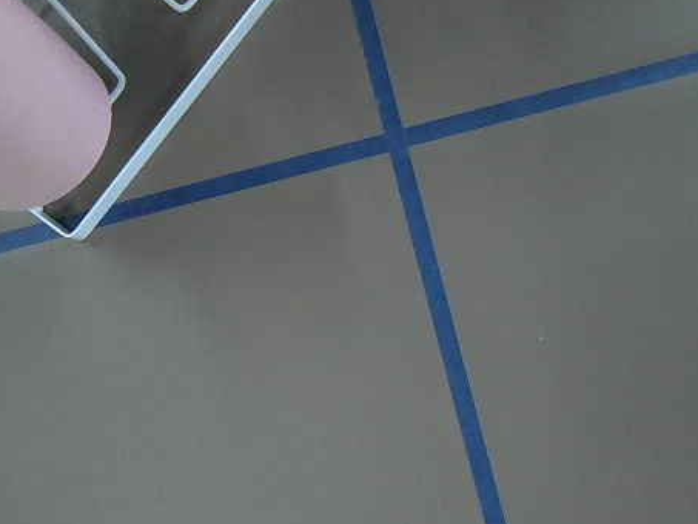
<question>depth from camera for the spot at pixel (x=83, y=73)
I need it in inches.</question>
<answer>12.0 inches</answer>
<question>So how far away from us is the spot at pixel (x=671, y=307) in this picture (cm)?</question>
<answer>35.5 centimetres</answer>
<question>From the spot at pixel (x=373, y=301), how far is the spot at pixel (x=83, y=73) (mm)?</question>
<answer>170 millimetres</answer>
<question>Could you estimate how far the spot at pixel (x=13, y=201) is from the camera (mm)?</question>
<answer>305 millimetres</answer>
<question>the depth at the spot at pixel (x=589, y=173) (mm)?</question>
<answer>363 millimetres</answer>
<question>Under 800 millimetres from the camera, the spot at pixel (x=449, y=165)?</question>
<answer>yep</answer>
